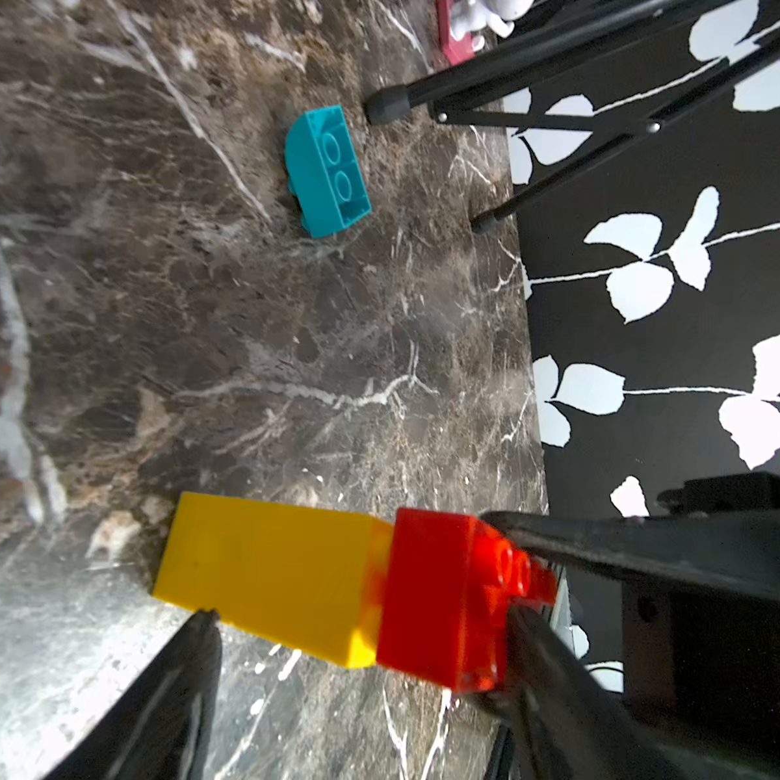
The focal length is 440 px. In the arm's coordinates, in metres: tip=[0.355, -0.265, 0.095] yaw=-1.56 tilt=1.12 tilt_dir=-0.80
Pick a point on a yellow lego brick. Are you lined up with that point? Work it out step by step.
Yellow lego brick: pixel (276, 564)
Going straight down, the gripper lands at: (310, 615)
Offset right in the picture ≈ 0.004 m
Offset up in the picture ≈ 0.009 m
Picture right, in the arm's axes = (cos(yaw), sin(yaw)) = (cos(-1.56), sin(-1.56)) = (0.011, -1.000)
Picture up, in the arm's axes = (-sin(yaw), cos(yaw)) = (1.000, 0.011)
Move = offset right × picture right + offset up × picture up = 0.004 × (0.011, -1.000) + 0.009 × (1.000, 0.011) = (0.009, -0.004) m
Target = tip + move = (0.355, -0.265) + (0.009, -0.004) = (0.364, -0.269) m
Length of the move = √(0.009² + (-0.004)²) = 0.010 m
Lined up (within 0.02 m)? 0.010 < 0.02, so yes
